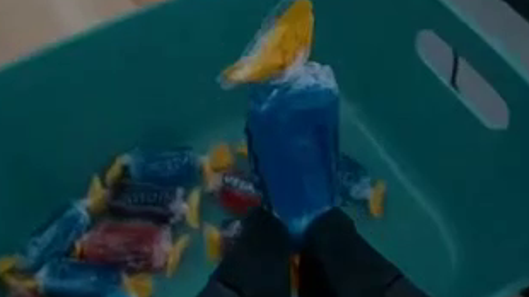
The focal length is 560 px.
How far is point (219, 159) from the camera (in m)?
0.246
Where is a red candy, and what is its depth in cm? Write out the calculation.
Location: (127, 243)
Edge pixels: (77, 245), (171, 245)
Span in pixels = 171 - 77 = 94 px
Actual span ≈ 3.8 cm
Depth = focal length * actual span / span in pixels = 560 * 3.8 / 94 = 22.6 cm
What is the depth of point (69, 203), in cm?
23.6
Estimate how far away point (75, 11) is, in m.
0.316
